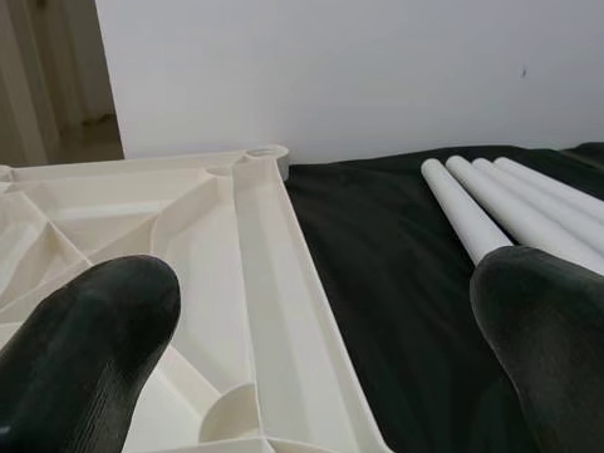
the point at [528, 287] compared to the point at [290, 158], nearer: The point at [528, 287].
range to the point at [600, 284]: 8 cm.
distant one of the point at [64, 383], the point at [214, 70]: The point at [214, 70].
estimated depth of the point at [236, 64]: 60 cm.
